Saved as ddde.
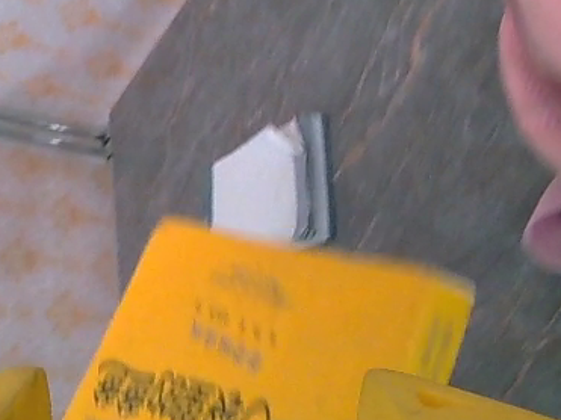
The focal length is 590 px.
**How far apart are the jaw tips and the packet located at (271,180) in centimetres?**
About 35 centimetres

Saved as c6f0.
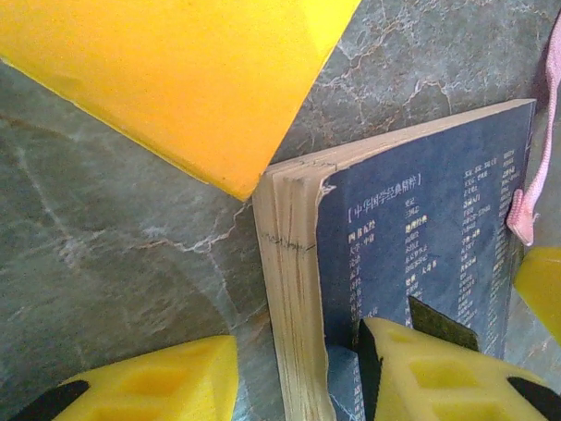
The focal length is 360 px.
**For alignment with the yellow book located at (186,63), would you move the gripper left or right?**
Left

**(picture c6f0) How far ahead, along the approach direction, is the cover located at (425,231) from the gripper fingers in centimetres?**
About 2 centimetres

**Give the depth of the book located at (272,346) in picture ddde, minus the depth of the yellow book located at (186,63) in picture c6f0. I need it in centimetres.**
13 centimetres

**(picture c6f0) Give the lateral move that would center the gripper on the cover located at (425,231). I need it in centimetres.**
4 centimetres right

